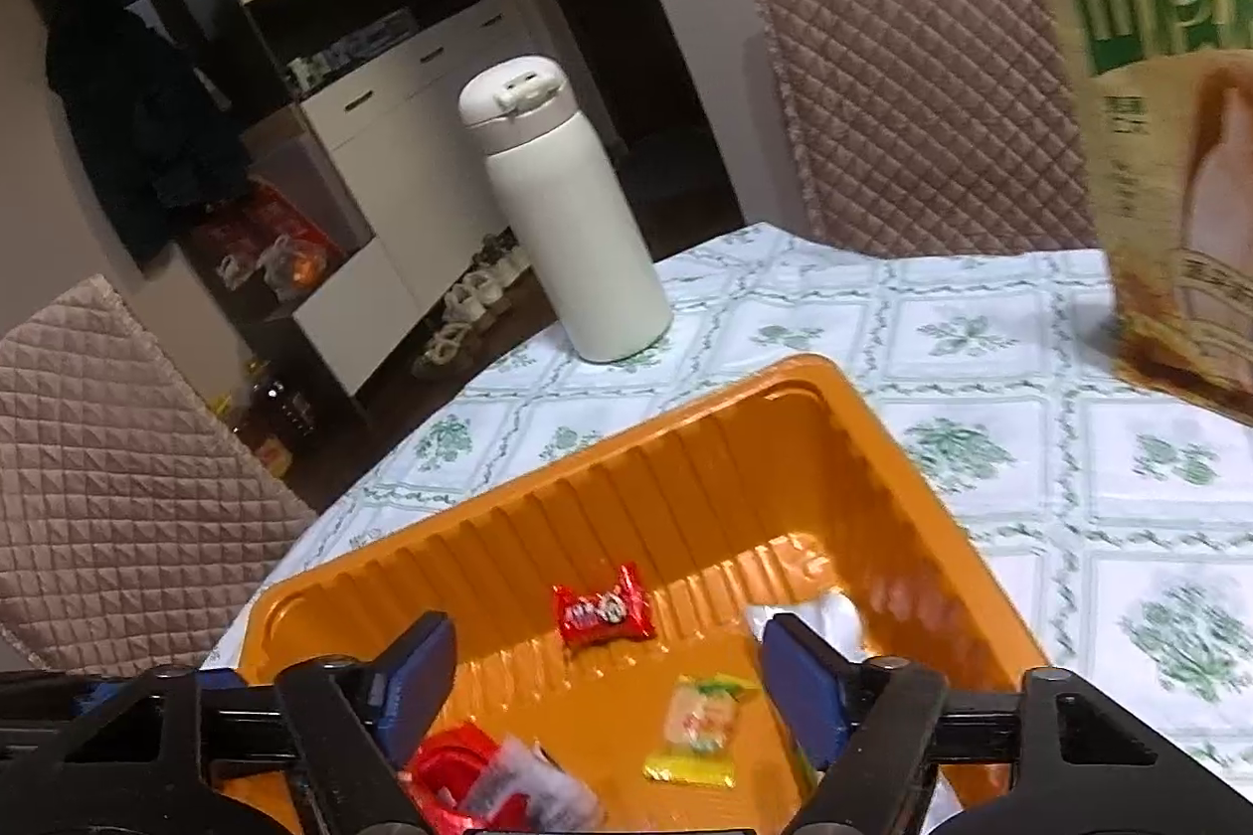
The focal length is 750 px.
Is the breadth of the white flask smaller than 3.4 centimeters? (Y/N)
=> N
Tell me which of the small red candy at (604,609) and the yellow candy at (696,732) is more distant from the lens.
=> the small red candy
Estimate depth: the orange ribbed tray.
=> 28.4 centimeters
